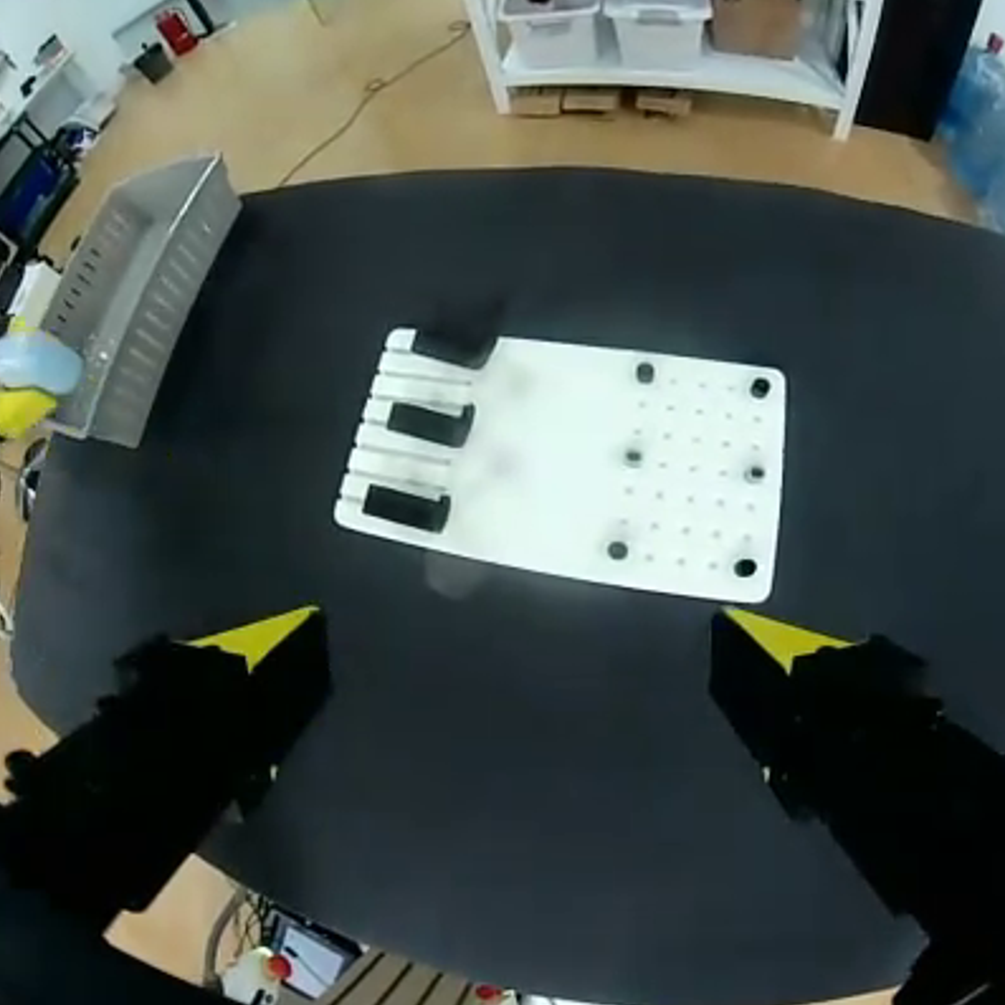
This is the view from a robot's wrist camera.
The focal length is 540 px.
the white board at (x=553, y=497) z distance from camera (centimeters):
34.1
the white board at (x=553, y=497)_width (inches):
6.1
